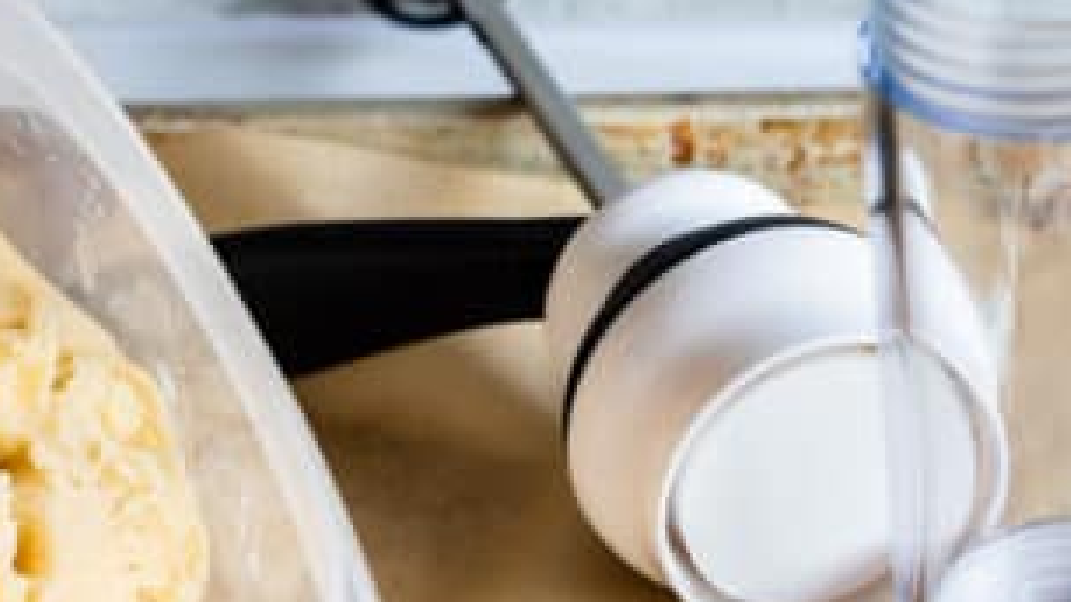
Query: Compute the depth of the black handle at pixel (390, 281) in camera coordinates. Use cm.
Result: 72.0 cm
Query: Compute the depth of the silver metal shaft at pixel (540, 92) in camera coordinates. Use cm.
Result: 75.6 cm
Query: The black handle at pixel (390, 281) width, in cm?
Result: 2.0 cm
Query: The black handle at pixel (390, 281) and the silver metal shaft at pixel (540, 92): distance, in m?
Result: 0.054 m
